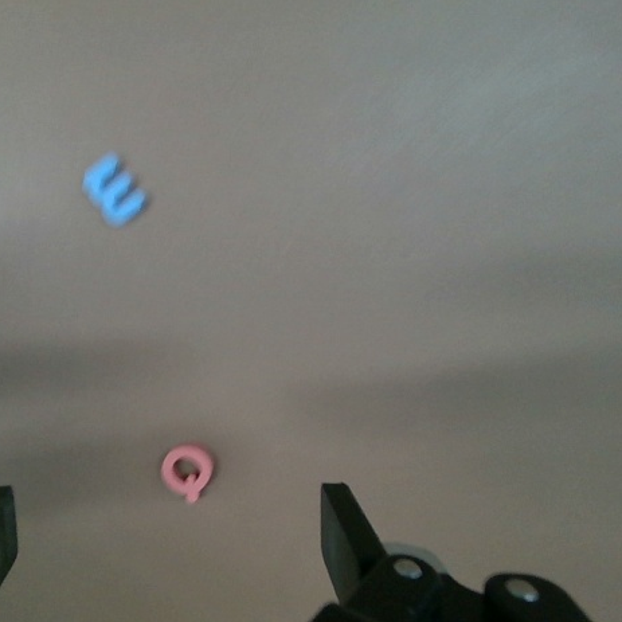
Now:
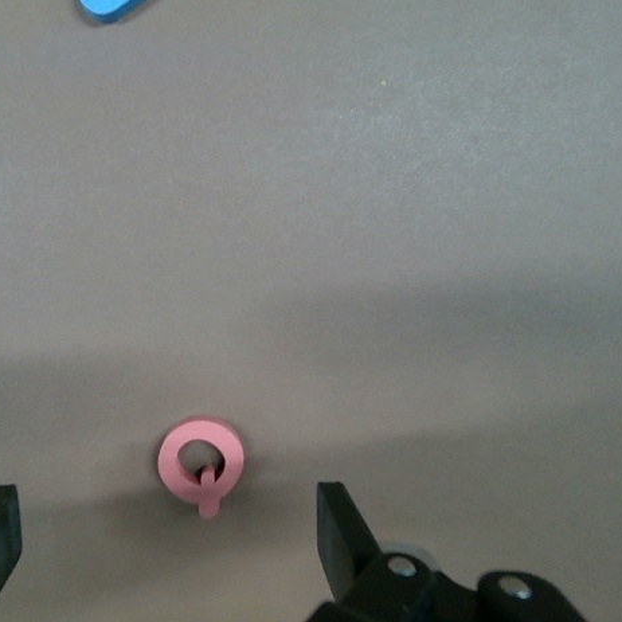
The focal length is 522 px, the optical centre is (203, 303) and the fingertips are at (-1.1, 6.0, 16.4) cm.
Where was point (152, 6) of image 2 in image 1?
[143, 217]
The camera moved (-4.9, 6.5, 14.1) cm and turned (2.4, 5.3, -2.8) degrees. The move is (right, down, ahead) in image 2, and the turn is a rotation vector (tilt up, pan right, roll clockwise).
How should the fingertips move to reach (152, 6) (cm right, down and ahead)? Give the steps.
In image 1: (143, 217)
Lens distortion: small
Corrected for the turn = (143, 217) rotated by (-2.4, -5.3, 2.8) degrees = (98, 234)
Shift in y = 234 - 6 = 228 px
Pixels from centre = 234 - 303 = -69 px
Depth = (focal length · move down - pixels from centre · move ahead) / shift = (522 · 6.5 - (-69) · 14.1) / 228 = (3393 - (-972.9)) / 228 = 4365.9 / 228 = 19.1 cm
Right of the camera = (x - centre x) · depth / focal length = (152 - 203) · 19.1 / 522 = -1.9 cm
Down from the camera = (y - centre y) · depth / focal length = (6 - 303) · 19.1 / 522 = -10.9 cm
Offset = (right, down, depth) - fingertips = (-1.9, -10.9, 19.1) - (-1.1, 6.0, 16.4) = (-0.8, -16.9, 2.7) cm
Is that point where the fingertips would close? no
